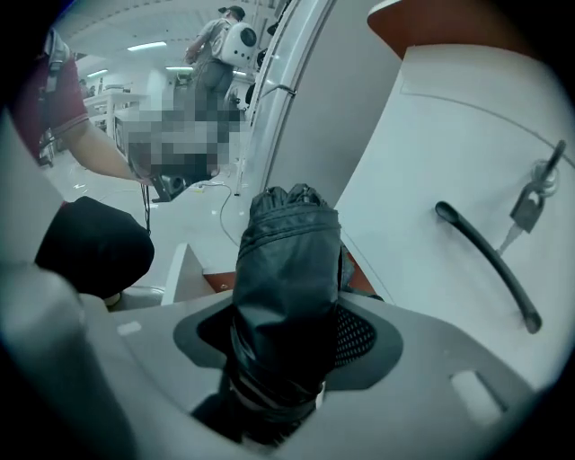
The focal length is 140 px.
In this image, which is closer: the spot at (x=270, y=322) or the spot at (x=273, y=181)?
Looks like the spot at (x=270, y=322).
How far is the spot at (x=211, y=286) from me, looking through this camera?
About 19.3 cm from the camera.
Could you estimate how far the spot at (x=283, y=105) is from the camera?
33.8 cm.
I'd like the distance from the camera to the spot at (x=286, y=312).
It's roughly 7.1 cm from the lens.
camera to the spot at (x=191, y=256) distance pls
About 15.6 cm.
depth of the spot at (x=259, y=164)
About 45.6 cm.
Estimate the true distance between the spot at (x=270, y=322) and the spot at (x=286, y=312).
roughly 1.2 cm
